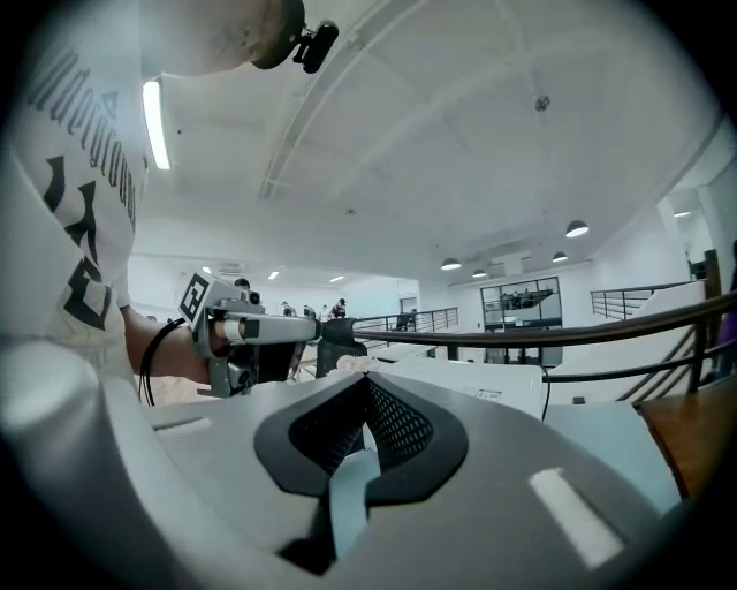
1. In this picture, how far from the camera is the point @ x=462, y=385, in feet? Round it. Reply in plain English.
About 1 ft from the camera.
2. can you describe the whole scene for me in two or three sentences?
a fisheye view looks out over a gripper with dark, textured fingers into a bright, white-walled indoor space. on the left, a person in a white shirt with dark lettering has another gripper device at their hand, with a black and white square marker on it. dark railings run along the right side, and dome-shaped lamps hang from the ceiling further back.
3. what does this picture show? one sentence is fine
it's a wide fisheye shot from a gripper's camera, showing its dark fingers, a person in a printed shirt with another gripper device, and a bright indoor space with railings.
4. How far is it from the point @ x=462, y=385 over to the spot at pixel x=337, y=158, in feet? Round it. Reply in plain English.
I get 11 ft.
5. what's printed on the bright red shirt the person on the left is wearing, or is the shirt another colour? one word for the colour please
white
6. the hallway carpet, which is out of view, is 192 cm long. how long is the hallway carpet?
the hallway carpet is 192 cm long.
